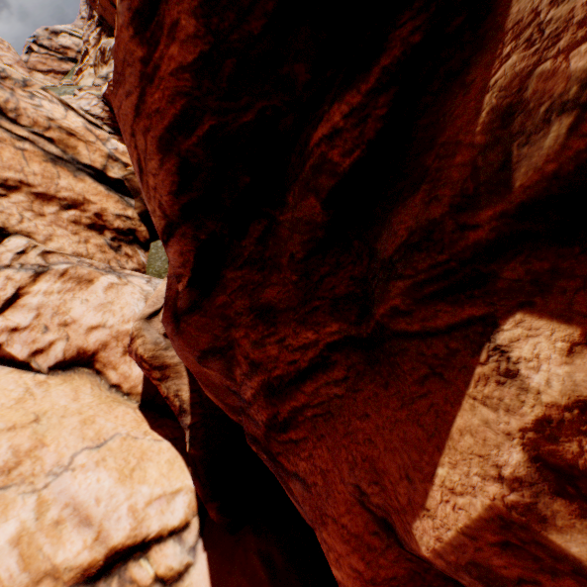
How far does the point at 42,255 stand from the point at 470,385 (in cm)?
1551

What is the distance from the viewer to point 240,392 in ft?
17.1

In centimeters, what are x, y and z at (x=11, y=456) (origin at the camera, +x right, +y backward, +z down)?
(-695, -783, 404)

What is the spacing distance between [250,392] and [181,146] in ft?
11.2

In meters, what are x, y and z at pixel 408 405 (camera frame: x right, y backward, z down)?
(0.99, -2.71, 0.96)

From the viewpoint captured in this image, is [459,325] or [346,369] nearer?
[459,325]

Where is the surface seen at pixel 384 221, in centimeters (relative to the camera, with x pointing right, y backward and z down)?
(88, -306, -70)

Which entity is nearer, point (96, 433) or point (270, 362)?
point (270, 362)

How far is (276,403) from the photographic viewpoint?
425 cm

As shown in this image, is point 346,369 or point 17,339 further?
point 17,339

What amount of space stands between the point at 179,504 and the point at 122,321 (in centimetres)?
691

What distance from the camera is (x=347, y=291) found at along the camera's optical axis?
3.44m

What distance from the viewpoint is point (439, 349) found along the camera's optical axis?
2.49 m

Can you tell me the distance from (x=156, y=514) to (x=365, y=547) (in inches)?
250

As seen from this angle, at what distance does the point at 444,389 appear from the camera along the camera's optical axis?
2421 millimetres

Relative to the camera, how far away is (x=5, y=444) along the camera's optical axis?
8011mm

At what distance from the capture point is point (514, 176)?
6.44 ft

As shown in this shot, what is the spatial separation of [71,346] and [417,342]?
12496mm

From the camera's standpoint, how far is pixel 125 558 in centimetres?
676

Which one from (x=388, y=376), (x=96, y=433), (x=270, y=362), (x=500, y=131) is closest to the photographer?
(x=500, y=131)

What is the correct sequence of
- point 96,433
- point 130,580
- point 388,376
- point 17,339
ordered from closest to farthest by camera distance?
point 388,376, point 130,580, point 96,433, point 17,339

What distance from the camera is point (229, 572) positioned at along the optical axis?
6.67 meters

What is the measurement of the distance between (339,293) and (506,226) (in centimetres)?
174
